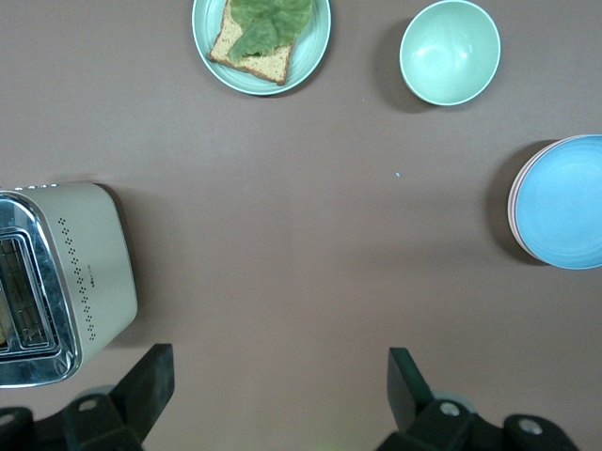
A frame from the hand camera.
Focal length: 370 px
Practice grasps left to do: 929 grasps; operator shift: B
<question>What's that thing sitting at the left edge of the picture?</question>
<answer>It's a toaster with a pale body and a shiny metal top.</answer>
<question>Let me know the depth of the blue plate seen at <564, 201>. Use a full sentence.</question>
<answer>The blue plate seen at <564, 201> has a depth from the camera of 549 millimeters.</answer>
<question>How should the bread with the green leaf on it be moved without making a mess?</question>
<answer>Lift the plate underneath it and keep it level so the leaf doesn't slide off.</answer>
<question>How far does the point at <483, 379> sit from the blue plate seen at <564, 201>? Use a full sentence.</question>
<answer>A straight line from the blue plate seen at <564, 201> to the point at <483, 379> would be 325 millimeters long.</answer>
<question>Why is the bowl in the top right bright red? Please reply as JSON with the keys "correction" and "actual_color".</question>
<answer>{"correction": "The bowl isn't red.", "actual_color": "mint green"}</answer>
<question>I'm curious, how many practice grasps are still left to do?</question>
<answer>929 grasps</answer>
